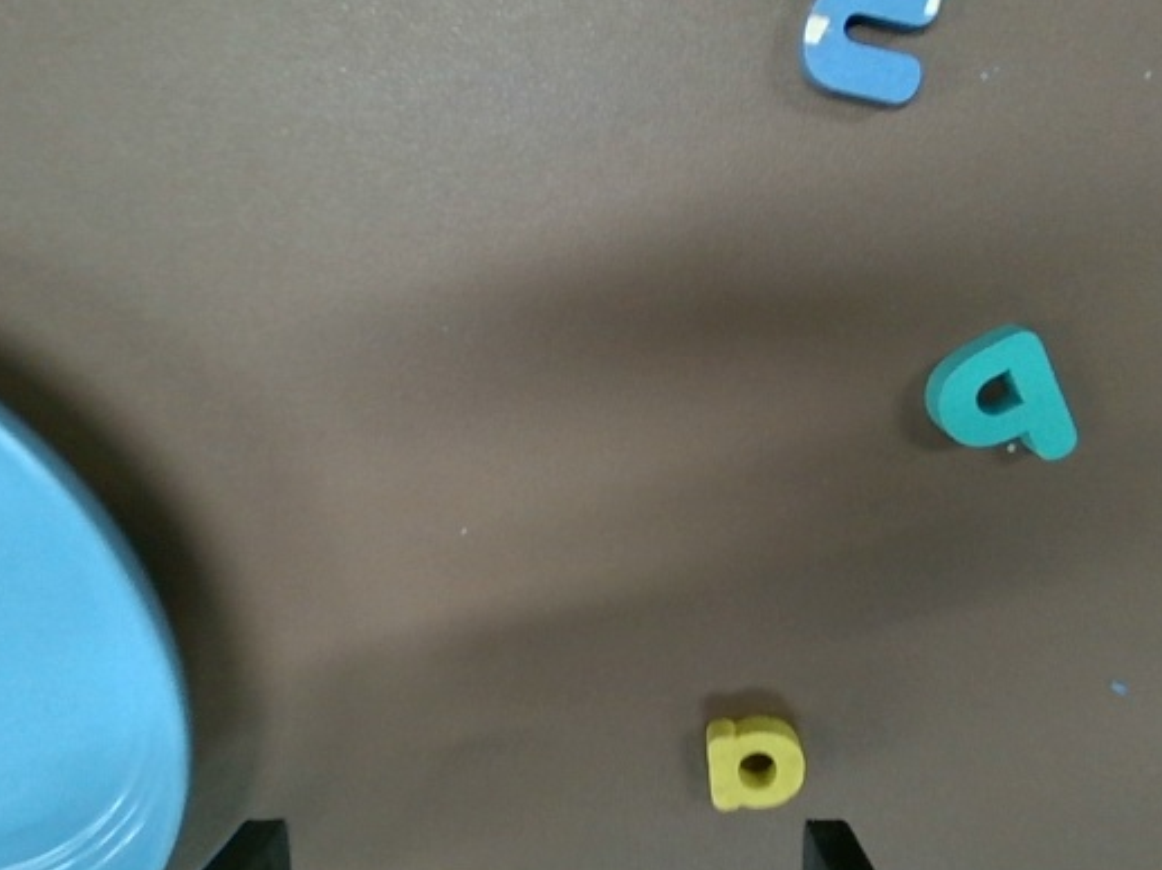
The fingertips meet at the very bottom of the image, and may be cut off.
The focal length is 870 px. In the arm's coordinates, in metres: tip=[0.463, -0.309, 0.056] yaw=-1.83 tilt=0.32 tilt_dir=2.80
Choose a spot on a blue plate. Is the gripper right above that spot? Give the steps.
Blue plate: pixel (30, 685)
Going straight down, the gripper lands at: (568, 658)
Gap right in the picture ≈ -0.135 m
Gap up in the picture ≈ -0.002 m
Picture right, in the arm's axes = (cos(yaw), sin(yaw)) = (cos(-1.83), sin(-1.83)) = (-0.256, -0.967)
Picture up, in the arm's axes = (-sin(yaw), cos(yaw)) = (0.967, -0.256)
Move = gap right * picture right + gap up * picture up = -0.135 * (-0.256, -0.967) + (-0.002) * (0.967, -0.256) = (0.033, 0.131) m
Target = tip + move = (0.463, -0.309) + (0.033, 0.131) = (0.496, -0.178) m
Distance to move = sqrt(0.033^2 + 0.131^2) = 0.135 m
Lined up (within 0.02 m)? 0.135 >= 0.02, so no
